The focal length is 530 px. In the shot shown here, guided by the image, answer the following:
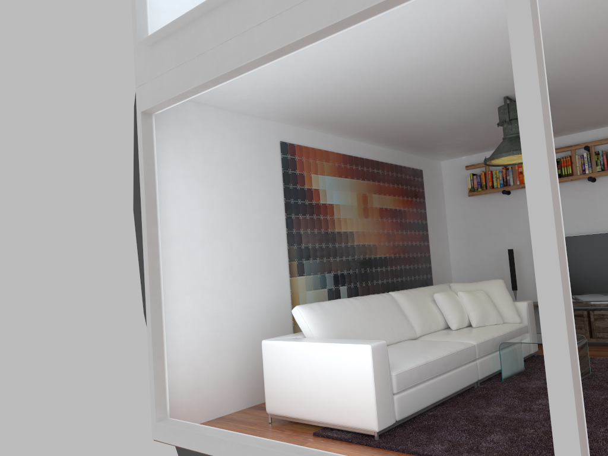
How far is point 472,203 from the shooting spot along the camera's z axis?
7228 millimetres

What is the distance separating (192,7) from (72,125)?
170 centimetres

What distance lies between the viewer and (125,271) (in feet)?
17.6

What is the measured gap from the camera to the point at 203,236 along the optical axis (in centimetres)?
418

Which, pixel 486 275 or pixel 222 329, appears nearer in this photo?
pixel 222 329

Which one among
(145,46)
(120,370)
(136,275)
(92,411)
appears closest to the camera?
(145,46)

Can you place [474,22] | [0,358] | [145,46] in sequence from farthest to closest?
[0,358]
[145,46]
[474,22]

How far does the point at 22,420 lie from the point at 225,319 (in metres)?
1.74

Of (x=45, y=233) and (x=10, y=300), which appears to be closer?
(x=10, y=300)

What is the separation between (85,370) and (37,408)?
0.54 metres

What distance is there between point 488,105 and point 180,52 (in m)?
2.95

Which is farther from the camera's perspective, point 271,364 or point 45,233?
point 45,233

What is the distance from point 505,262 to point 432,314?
2.38 metres

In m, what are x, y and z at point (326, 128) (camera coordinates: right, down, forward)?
(0.23, -1.01, 5.34)

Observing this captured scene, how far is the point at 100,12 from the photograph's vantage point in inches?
202

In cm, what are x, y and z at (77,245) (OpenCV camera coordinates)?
(-215, 17, 500)

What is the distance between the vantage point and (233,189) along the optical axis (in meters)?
4.47

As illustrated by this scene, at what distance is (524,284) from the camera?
266 inches

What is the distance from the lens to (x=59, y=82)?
16.2ft

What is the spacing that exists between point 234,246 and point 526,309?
313 centimetres

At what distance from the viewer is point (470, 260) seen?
7238 millimetres

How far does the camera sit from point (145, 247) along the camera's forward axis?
3.74 m

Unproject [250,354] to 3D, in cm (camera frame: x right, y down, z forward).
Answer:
(-45, 106, 441)
